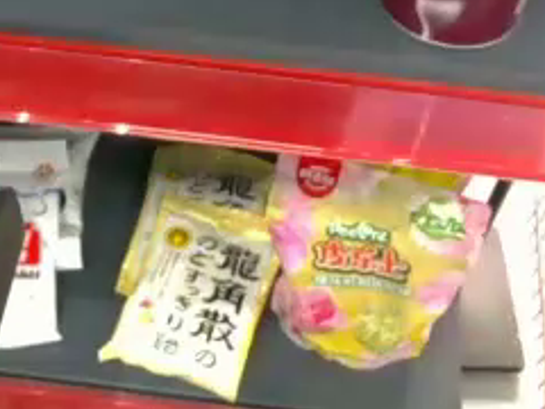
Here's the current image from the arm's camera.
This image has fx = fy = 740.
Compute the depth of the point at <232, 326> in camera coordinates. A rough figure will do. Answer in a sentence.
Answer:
It's roughly 684 mm from the lens.
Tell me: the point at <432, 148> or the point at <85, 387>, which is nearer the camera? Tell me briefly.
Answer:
Closer: the point at <432, 148>
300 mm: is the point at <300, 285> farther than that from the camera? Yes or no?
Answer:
Yes
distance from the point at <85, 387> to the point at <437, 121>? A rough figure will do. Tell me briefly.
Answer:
453 mm
